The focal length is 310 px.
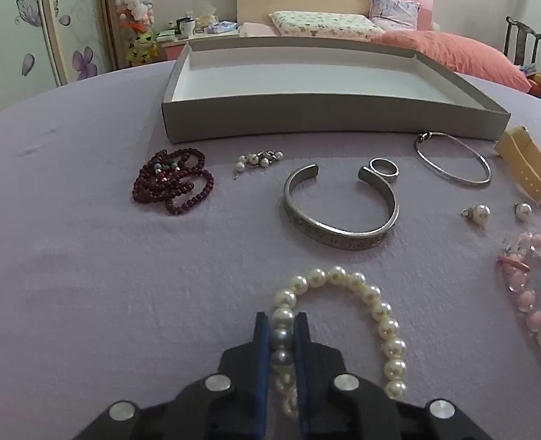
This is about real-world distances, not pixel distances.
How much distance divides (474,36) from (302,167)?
10.186 ft

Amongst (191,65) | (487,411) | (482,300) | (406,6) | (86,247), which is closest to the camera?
(487,411)

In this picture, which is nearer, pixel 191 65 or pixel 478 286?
pixel 478 286

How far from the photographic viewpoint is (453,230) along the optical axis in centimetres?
16.8

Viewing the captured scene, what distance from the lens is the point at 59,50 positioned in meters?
1.020

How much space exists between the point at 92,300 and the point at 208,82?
263 millimetres

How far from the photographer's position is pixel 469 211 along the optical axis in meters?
0.174

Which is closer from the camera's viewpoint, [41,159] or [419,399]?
[419,399]

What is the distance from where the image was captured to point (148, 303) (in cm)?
13.4

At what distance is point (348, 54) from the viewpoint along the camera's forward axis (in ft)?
1.232

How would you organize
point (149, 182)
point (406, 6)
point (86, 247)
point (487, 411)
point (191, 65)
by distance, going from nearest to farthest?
point (487, 411), point (86, 247), point (149, 182), point (191, 65), point (406, 6)

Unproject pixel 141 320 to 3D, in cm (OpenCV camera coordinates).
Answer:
(-5.9, 4.4, 12.7)

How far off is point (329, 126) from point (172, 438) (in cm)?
22.7

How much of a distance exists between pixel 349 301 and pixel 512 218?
0.506 ft

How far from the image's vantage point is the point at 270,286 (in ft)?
0.463

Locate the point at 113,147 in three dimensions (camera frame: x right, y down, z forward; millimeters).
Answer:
(-128, -62, 229)

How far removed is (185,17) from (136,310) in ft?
7.270

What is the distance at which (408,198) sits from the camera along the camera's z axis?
187 millimetres

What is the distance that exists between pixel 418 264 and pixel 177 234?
5.10 inches

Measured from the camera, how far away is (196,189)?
0.189 m

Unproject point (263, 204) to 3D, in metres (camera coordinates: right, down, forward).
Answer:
(-0.004, -0.009, 0.179)

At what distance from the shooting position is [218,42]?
0.349 metres

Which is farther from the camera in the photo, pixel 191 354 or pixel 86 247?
pixel 86 247
